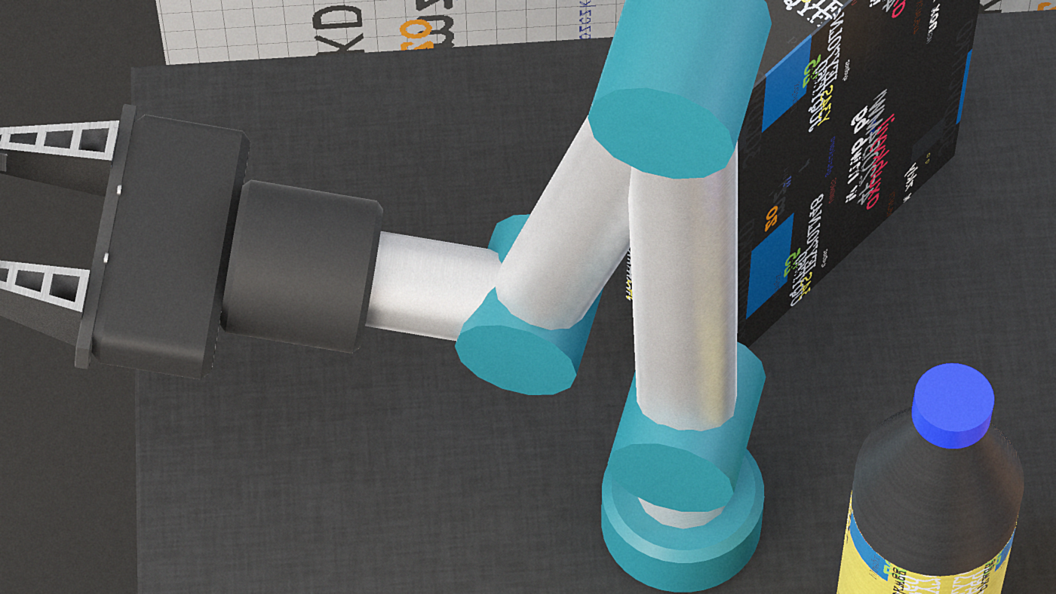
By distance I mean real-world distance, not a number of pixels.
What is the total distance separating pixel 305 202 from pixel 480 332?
0.299ft

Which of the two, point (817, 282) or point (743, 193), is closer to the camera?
point (743, 193)

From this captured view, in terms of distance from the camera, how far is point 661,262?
4.342 ft

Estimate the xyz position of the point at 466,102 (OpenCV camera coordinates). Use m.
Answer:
(-0.029, -0.092, 1.655)

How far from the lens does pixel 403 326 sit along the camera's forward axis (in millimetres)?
1485

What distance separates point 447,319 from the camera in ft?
4.852

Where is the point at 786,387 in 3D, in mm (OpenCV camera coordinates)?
(116, 41, 1571)

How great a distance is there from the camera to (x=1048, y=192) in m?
1.626

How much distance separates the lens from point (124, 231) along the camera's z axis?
1472 millimetres

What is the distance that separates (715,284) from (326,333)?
206 millimetres

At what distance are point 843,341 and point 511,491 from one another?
0.553 feet

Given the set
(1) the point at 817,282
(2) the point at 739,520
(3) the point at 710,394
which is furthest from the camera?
(1) the point at 817,282

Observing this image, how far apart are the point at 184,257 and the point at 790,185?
10.19 inches

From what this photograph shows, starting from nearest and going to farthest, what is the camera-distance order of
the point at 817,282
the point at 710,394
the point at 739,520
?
the point at 710,394 → the point at 739,520 → the point at 817,282

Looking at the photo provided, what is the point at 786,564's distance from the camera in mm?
1523

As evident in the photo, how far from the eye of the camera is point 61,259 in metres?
2.620

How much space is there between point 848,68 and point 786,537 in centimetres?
21.2

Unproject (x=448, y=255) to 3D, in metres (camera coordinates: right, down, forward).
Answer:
(-0.034, -0.018, 1.481)

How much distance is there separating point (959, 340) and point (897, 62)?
0.486ft

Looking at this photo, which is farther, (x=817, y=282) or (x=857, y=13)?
(x=817, y=282)

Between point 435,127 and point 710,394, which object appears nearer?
point 710,394

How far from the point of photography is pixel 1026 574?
4.987 ft

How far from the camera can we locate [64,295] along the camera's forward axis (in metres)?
1.470
